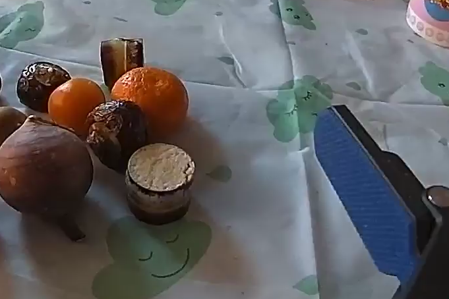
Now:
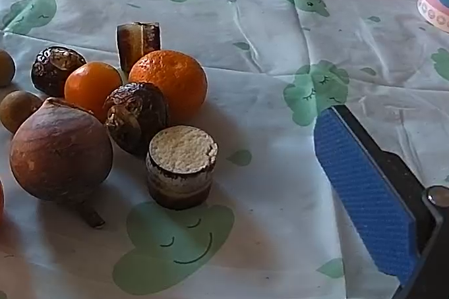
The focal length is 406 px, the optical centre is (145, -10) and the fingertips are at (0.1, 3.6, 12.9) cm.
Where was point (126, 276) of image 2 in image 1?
[105, 288]
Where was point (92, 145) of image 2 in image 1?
[72, 162]
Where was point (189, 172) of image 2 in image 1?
[166, 189]
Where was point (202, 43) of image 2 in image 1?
[187, 57]
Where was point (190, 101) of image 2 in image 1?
[171, 119]
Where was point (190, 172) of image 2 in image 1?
[167, 189]
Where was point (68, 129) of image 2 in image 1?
[49, 147]
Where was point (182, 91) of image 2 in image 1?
[163, 108]
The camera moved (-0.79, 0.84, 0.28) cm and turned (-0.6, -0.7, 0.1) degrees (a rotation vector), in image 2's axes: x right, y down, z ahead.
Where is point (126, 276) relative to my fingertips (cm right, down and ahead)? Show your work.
Same point in image 1: (105, 288)
Lens distortion: too large to triangulate
Depth ≈ 14.4 cm
Right of the camera ≈ -0.8 cm
Down from the camera ≈ 12.4 cm
From the fingertips = (right, down, depth) - fingertips = (-0.8, 12.4, 14.4) - (0.1, 3.6, 12.9) = (-0.9, 8.8, 1.5) cm
Between the fingers? no
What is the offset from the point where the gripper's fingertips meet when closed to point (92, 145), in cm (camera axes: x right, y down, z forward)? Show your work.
Same point in image 1: (72, 162)
Lens distortion: too large to triangulate
Depth ≈ 16.8 cm
Right of the camera ≈ -2.3 cm
Down from the camera ≈ 6.8 cm
From the fingertips = (right, down, depth) - fingertips = (-2.3, 6.8, 16.8) - (0.1, 3.6, 12.9) = (-2.4, 3.2, 3.9) cm
Between the fingers? no
